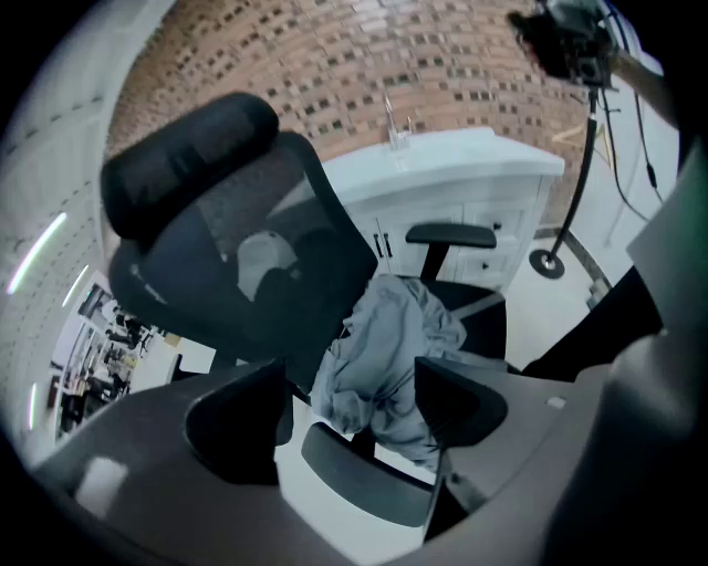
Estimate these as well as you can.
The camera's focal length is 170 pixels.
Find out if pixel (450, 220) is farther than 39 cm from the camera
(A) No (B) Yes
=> (B)
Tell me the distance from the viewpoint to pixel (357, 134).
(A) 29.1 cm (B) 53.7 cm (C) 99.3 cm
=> (B)
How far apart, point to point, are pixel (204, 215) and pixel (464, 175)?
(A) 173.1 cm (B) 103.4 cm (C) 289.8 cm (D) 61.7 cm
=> (D)
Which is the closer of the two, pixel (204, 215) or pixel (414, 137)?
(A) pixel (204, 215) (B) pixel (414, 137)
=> (A)
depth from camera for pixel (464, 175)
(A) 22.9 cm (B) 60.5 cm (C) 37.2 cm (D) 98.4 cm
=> (C)
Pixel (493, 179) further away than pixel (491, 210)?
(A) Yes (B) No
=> (B)
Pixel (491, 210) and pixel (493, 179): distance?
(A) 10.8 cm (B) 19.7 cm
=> (A)
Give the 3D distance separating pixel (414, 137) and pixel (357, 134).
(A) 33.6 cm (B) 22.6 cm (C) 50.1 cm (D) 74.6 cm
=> (B)
